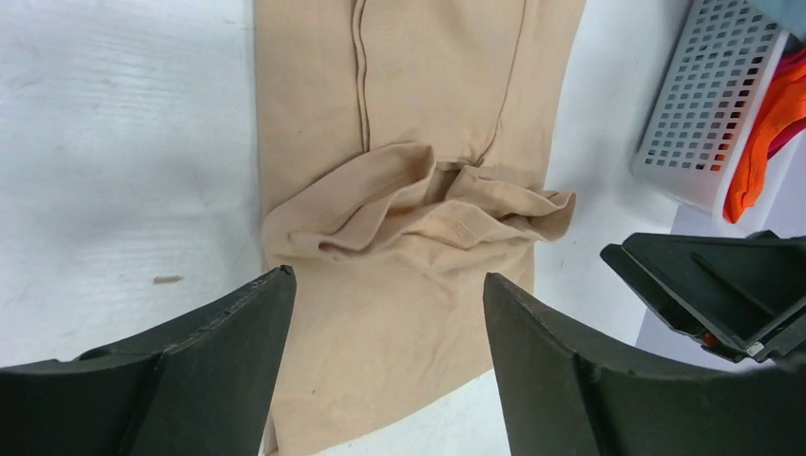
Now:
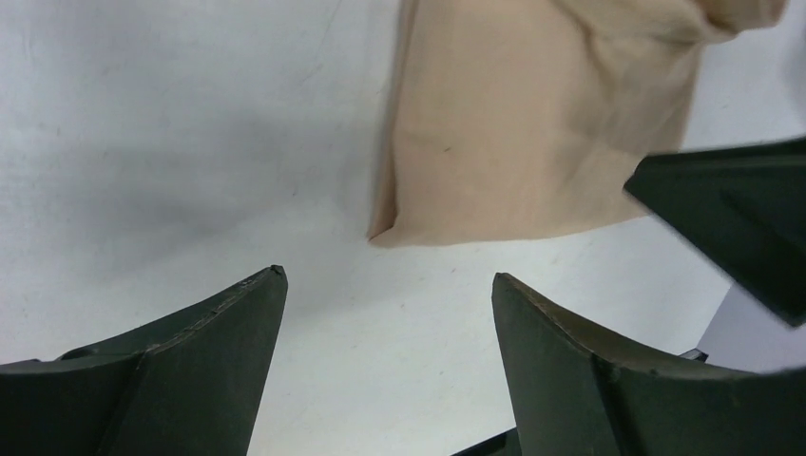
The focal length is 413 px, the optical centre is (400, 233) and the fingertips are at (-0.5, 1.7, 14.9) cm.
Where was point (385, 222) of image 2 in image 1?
[270, 450]
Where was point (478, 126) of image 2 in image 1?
[337, 366]
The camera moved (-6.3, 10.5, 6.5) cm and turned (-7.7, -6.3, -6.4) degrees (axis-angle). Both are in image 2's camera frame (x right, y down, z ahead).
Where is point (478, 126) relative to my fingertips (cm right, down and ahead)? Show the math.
Same point in image 1: (337, 366)
Lens distortion: small
Without the rotation = (337, 366) rotated by (7.7, 6.3, 6.4) degrees = (373, 301)
Parallax in y = 301 − 126 = 175 px
Pixels from centre = 301 − 233 = 68 px
Depth = (focal length × move down − pixels from centre × move ahead) / parallax = (413 × 10.5 − 68 × 6.5) / 175 = (4336.5 − 442) / 175 = 3894.5 / 175 = 22.3 cm
Right of the camera = (x − centre x) × depth / focal length = (478 − 400) × 22.3 / 413 = 4.2 cm
Down from the camera = (y − centre y) × depth / focal length = (126 − 233) × 22.3 / 413 = -5.8 cm
From the fingertips = (right, down, depth) − fingertips = (4.2, -5.8, 22.3) − (-0.5, 1.7, 14.9) = (4.7, -7.5, 7.4) cm
Between the fingers? no
